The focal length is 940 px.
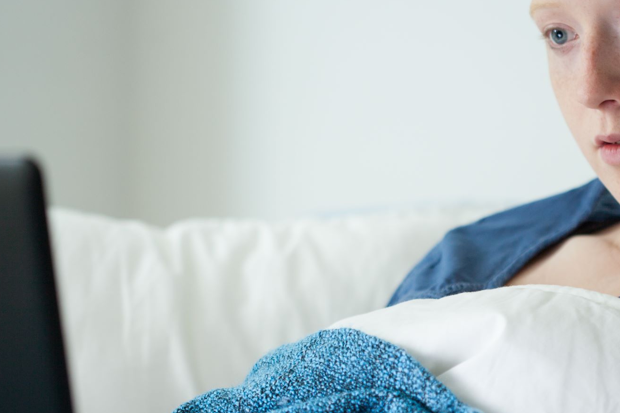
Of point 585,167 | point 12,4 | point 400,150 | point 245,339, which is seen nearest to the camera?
point 245,339

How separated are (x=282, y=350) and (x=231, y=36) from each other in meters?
1.76

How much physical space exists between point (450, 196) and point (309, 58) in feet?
1.83

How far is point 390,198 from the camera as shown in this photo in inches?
82.5

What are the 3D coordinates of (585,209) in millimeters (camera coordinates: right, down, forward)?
(349, 3, 1160)

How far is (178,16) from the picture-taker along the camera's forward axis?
105 inches

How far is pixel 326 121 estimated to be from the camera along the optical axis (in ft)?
7.36

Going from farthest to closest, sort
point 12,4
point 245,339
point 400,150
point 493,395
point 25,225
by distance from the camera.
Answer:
1. point 12,4
2. point 400,150
3. point 245,339
4. point 493,395
5. point 25,225

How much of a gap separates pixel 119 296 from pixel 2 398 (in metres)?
0.98

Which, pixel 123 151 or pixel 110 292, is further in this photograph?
pixel 123 151

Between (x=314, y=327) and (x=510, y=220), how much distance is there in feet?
1.12

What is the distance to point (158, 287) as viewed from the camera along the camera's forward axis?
1412mm

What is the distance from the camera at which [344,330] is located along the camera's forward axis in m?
0.77

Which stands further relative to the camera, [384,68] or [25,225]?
[384,68]

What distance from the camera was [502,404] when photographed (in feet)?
2.27

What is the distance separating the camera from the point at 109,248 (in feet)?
4.80

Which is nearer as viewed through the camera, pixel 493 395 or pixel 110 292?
pixel 493 395

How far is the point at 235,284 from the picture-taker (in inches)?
57.1

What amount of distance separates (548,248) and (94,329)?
2.13 ft

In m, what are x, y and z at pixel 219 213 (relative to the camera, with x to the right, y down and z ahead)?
(-0.25, 0.02, 2.60)

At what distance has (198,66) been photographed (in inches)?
103

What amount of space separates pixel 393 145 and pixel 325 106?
0.25 m

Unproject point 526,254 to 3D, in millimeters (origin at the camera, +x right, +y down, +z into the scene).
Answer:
(270, 59, 1146)
